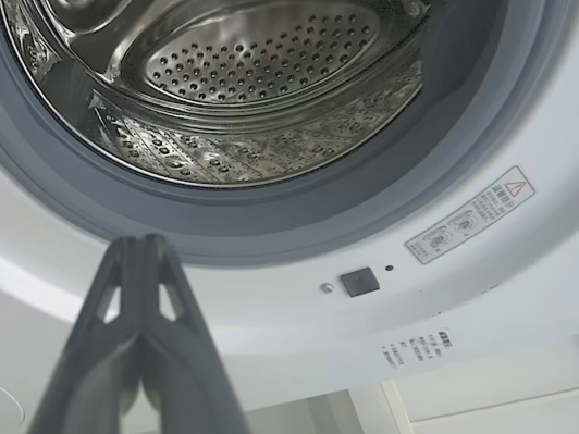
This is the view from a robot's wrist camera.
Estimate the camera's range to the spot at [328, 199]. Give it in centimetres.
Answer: 39.3 centimetres.
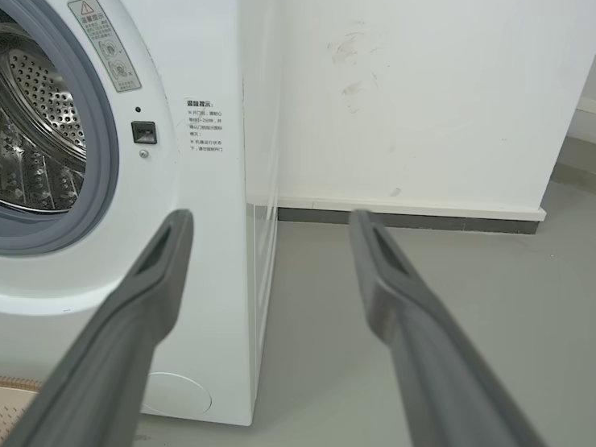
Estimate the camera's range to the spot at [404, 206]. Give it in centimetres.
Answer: 106.0 centimetres.
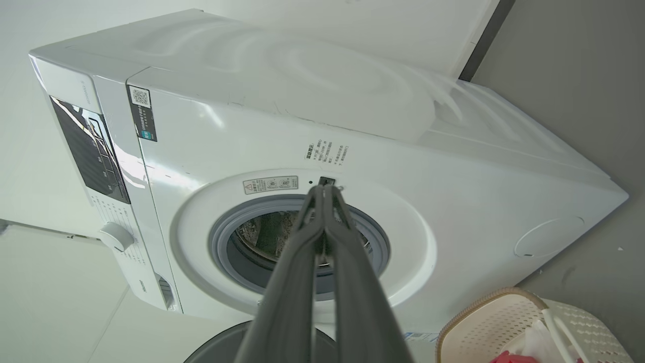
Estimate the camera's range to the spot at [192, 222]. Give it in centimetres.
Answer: 41.3 centimetres.
